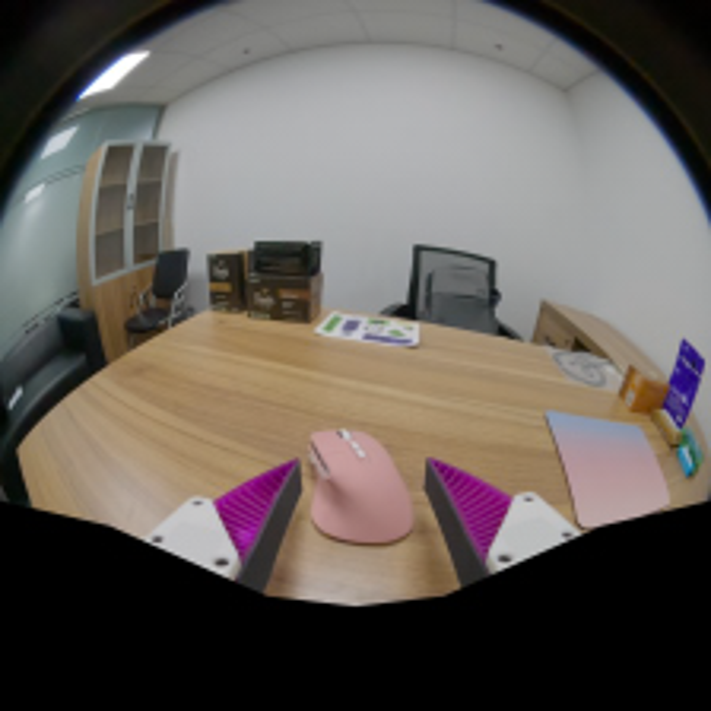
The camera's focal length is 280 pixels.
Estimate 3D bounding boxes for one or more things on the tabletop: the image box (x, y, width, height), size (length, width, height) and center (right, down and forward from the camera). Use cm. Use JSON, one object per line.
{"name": "pink computer mouse", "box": [311, 429, 102, 114], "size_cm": [9.2, 7.7, 4.5], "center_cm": [0.4, 10.2, 20.6]}

